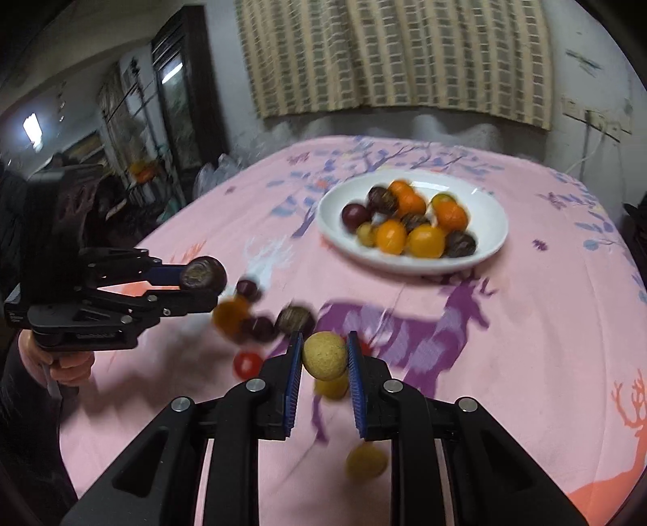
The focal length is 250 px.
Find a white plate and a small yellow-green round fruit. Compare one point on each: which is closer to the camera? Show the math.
White plate: pixel (488, 219), depth: about 27.5 cm
Small yellow-green round fruit: pixel (324, 349), depth: about 10.4 cm
Compare the depths: 10.4 < 27.5
Answer: small yellow-green round fruit
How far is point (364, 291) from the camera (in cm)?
24.5
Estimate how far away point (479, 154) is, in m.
0.493
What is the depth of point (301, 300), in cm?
25.0
